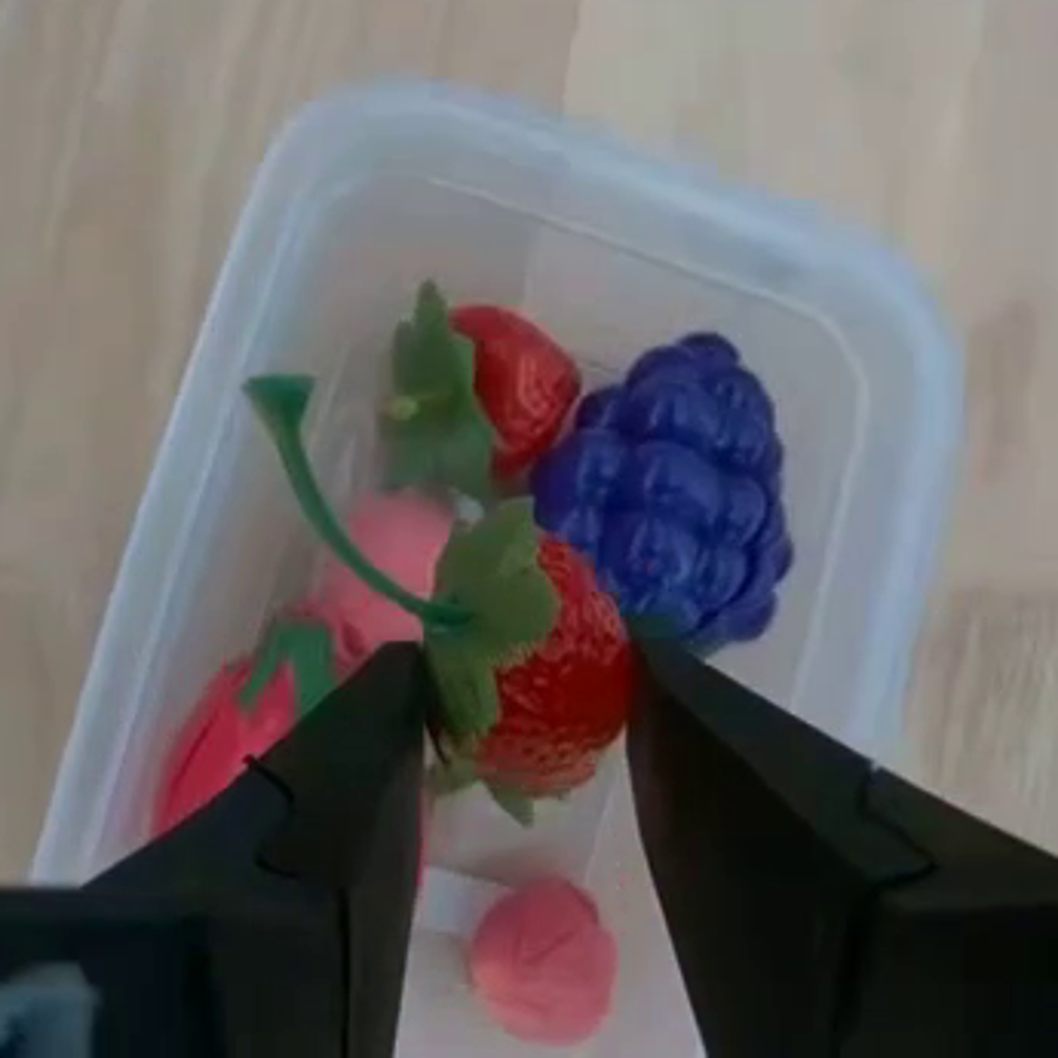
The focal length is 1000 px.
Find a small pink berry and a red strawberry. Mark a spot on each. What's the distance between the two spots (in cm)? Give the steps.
Small pink berry: pixel (538, 952), depth ≈ 18.4 cm
Red strawberry: pixel (535, 657), depth ≈ 9.4 cm
Offset in the image plane ≈ 6.8 cm
Depth offset = 18.4 − 9.4 = 9.0 cm
Straight-line distance = √(offset in the image plane² + depth offset²) = √(6.8² + 9.0²) = 11.3 cm
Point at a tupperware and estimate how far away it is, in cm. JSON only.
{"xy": [360, 203], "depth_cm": 20.5}
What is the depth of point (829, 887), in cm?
6.2
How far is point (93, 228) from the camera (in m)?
0.197
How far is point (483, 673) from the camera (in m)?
0.095
